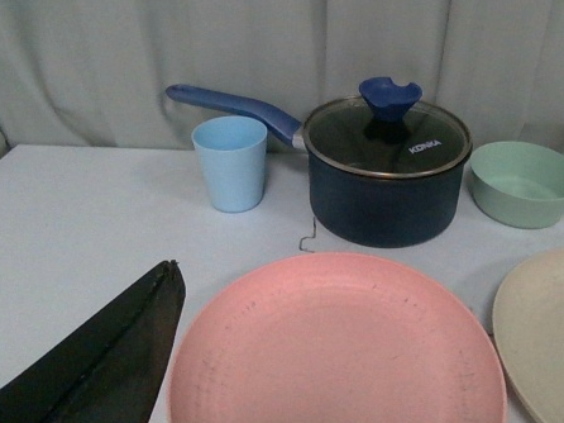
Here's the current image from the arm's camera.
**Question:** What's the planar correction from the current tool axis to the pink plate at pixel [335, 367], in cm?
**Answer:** left 0.6 cm and down 25.2 cm

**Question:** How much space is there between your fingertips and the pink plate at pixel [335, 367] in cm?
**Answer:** ~30.4 cm

